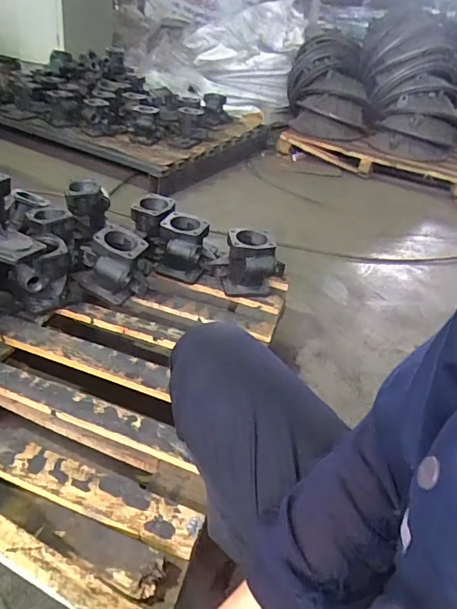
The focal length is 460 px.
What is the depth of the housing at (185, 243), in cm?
112.0
